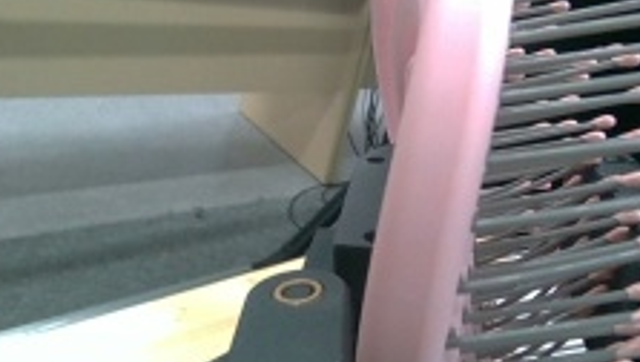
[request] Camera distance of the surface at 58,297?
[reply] 142 centimeters.
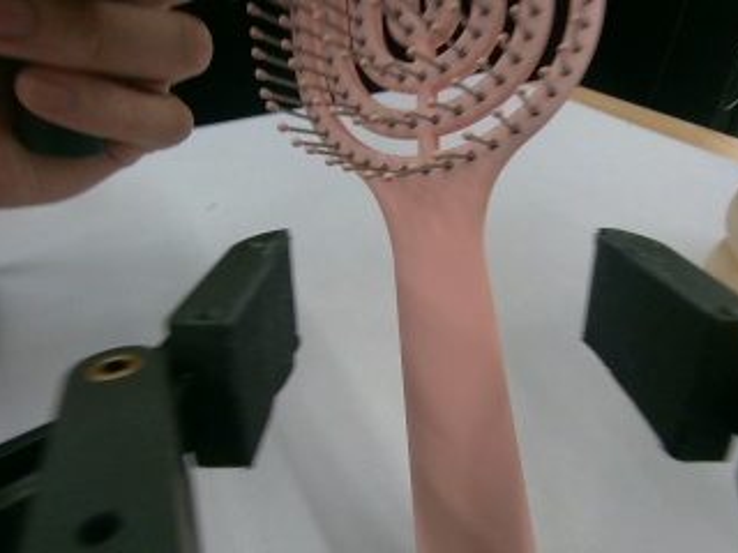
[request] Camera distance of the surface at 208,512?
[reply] 18 centimeters.
